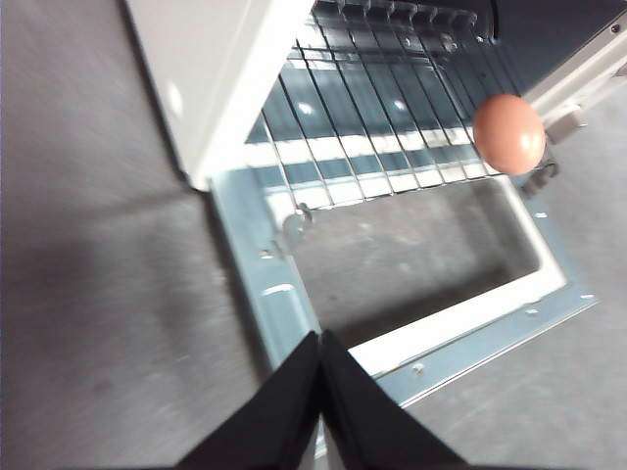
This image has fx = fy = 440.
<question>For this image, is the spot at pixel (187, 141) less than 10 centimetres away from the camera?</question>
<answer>No.</answer>
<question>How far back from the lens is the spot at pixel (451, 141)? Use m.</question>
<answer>0.424</answer>
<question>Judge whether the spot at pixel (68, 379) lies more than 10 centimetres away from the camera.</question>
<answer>Yes.</answer>
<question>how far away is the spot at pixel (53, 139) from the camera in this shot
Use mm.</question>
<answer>275</answer>
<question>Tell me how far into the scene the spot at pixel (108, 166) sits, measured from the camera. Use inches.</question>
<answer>11.1</answer>
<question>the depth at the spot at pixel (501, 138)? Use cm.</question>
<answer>34.7</answer>
